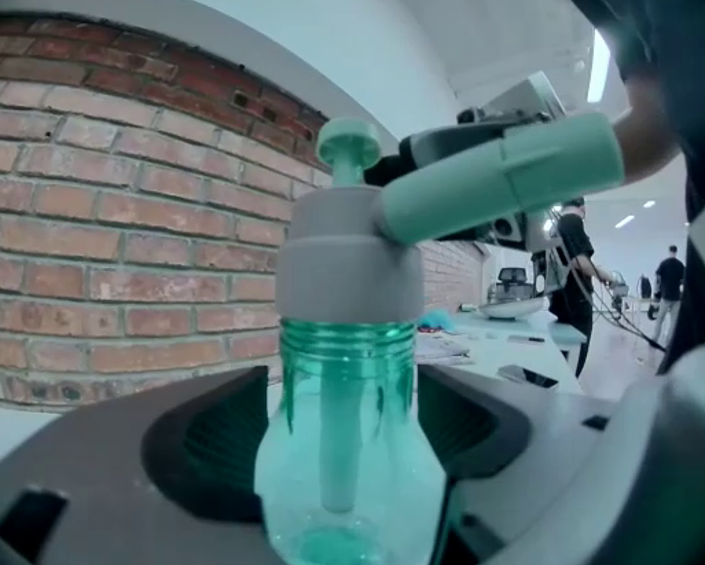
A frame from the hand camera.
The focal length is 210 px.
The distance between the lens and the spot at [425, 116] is 75 cm.
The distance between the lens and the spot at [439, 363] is 57 cm.
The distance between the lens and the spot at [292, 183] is 45 cm.
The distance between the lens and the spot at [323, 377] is 7 cm.
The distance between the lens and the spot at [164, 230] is 26 cm.
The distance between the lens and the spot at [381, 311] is 7 cm.
